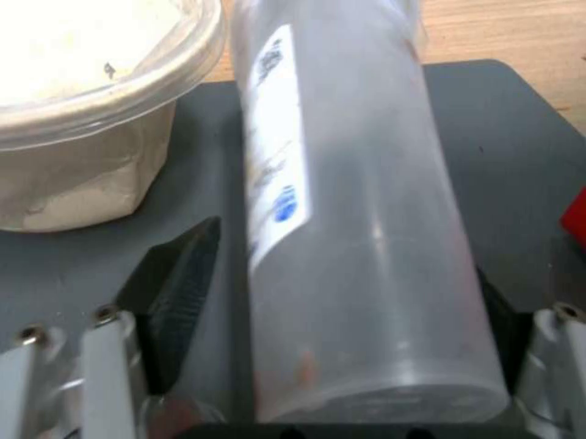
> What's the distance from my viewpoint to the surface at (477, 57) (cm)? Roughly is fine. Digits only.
24
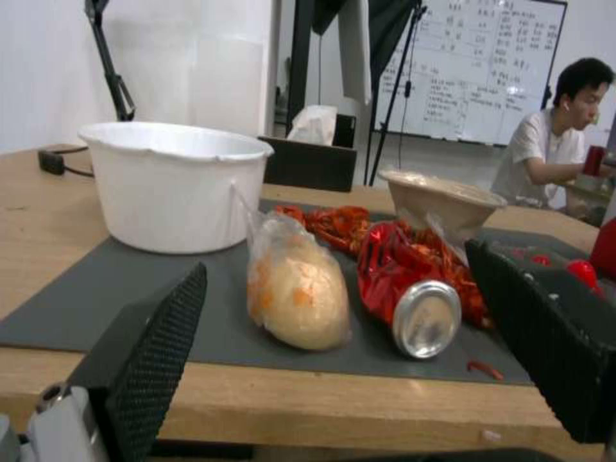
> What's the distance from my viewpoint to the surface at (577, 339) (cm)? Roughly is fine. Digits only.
7
